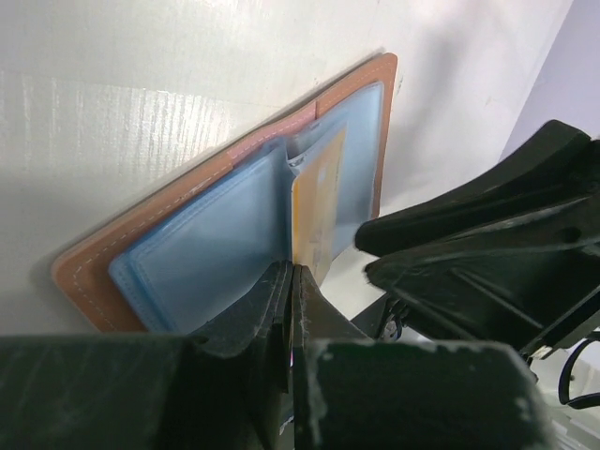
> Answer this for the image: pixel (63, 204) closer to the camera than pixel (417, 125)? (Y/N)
Y
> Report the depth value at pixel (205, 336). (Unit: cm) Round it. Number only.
7
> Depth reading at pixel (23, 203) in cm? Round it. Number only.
8
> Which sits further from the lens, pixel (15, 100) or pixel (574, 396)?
pixel (574, 396)
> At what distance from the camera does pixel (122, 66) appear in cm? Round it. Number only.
8
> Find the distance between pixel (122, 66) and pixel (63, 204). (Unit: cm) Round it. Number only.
4
